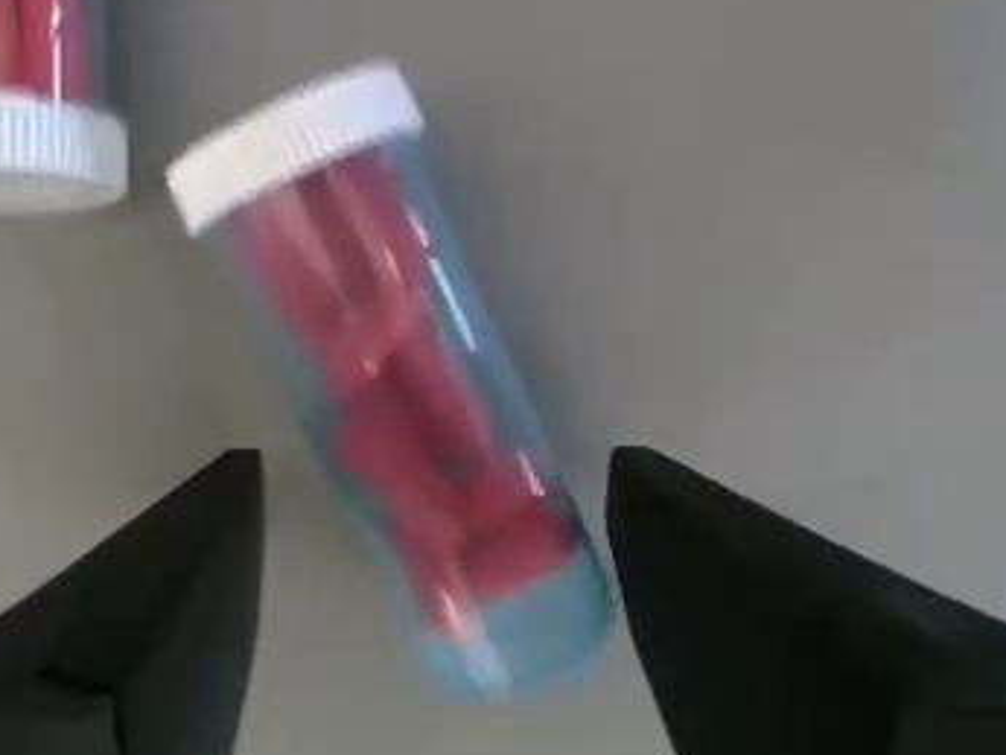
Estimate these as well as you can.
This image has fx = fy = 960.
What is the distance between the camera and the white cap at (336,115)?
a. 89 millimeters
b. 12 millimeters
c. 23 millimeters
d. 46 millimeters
a.
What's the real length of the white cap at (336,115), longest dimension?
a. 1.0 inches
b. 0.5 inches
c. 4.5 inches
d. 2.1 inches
a.
